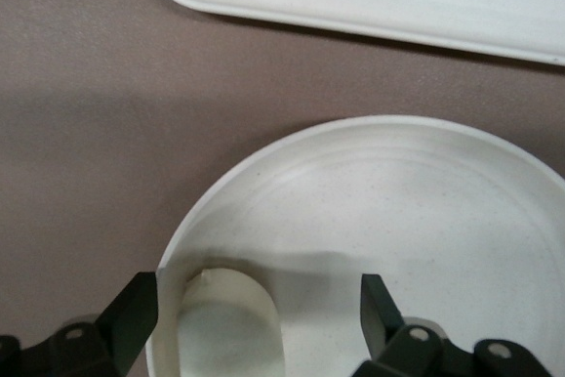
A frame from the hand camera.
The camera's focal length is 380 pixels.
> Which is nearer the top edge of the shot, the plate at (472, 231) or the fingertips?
the plate at (472, 231)
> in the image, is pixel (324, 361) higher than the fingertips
no
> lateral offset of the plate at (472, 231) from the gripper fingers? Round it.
0.09 m right
